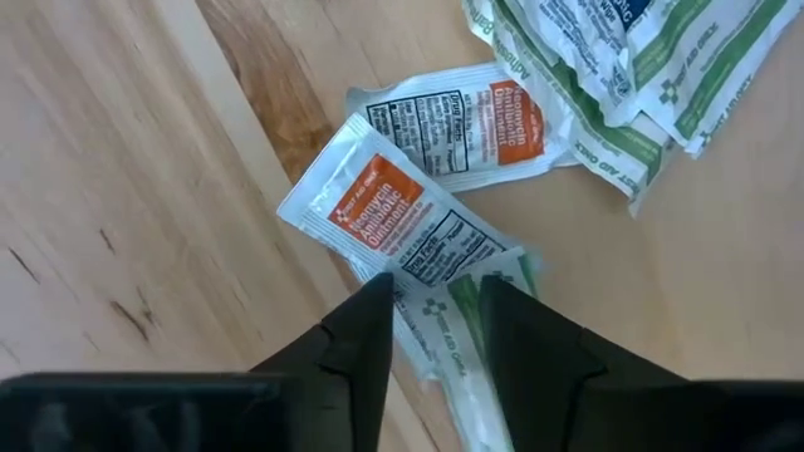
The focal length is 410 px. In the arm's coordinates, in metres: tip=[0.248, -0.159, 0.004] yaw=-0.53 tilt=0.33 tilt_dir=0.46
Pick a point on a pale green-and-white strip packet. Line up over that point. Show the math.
Pale green-and-white strip packet: pixel (459, 339)
Where the gripper would land: (442, 300)
Offset right in the image ≈ 0.005 m
Offset up in the image ≈ -0.011 m
Image right, in the arm's axes = (cos(yaw), sin(yaw)) = (cos(-0.53), sin(-0.53)) = (0.863, -0.506)
Image up, in the arm's axes = (-sin(yaw), cos(yaw)) = (0.506, 0.863)
Move = offset right × image right + offset up × image up = 0.005 × (0.863, -0.506) + (-0.011) × (0.506, 0.863) = (-0.001, -0.012) m
Goal = tip + move = (0.248, -0.159) + (-0.001, -0.012) = (0.247, -0.171) m
Distance to move = √((-0.001)² + (-0.012)²) = 0.012 m
Lined up already (within 0.02 m)? 0.012 < 0.02, so yes
